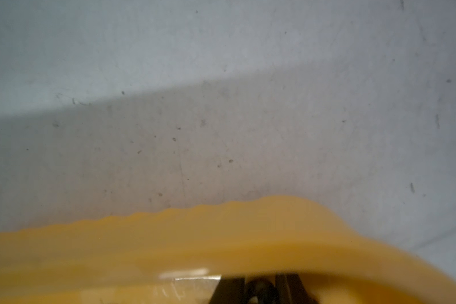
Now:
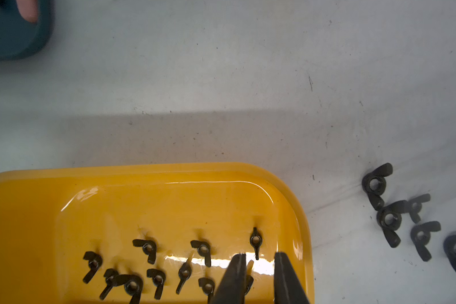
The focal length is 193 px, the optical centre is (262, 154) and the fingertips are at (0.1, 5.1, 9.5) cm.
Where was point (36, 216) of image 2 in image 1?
out of view
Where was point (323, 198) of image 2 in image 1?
[433, 225]
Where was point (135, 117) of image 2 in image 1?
[62, 113]
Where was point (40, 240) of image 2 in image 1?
out of view
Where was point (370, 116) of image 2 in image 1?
out of view
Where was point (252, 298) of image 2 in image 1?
out of view
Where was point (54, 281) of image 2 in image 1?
out of view
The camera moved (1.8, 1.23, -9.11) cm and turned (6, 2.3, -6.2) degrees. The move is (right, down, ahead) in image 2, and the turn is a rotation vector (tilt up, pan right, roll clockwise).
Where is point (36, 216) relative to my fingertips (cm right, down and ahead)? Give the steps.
In image 1: out of view, so can't triangulate
Estimated depth ≈ 17.2 cm
Right of the camera ≈ -20.2 cm
Down from the camera ≈ 5.2 cm
Offset = (right, down, depth) - fingertips = (-20.2, 5.2, 17.2) - (0.1, 5.1, 9.5) = (-20.3, 0.1, 7.7) cm
Would closing now pinch that exact spot? no
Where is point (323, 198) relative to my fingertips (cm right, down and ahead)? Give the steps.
In image 1: (433, 225)
Lens distortion: small
With the camera's turn undone = (433, 225) rotated by (-6, -2.3, 6.2) degrees = (418, 264)
Parallax in x = 418 - 323 = 95 px
Pixels from centre = 418 - 262 = 156 px
Depth = (focal length · move right - pixels from centre · move ahead) / parallax = (193 · 1.8 - 156 · (-9.11)) / 95 = (347.4 - (-1421.16)) / 95 = 1768.56 / 95 = 18.6 cm
Right of the camera ≈ 5.9 cm
Down from the camera ≈ 4.0 cm
Offset = (right, down, depth) - fingertips = (5.9, 4.0, 18.6) - (0.1, 5.1, 9.5) = (5.8, -1.1, 9.1) cm
Would closing now pinch that exact spot? no
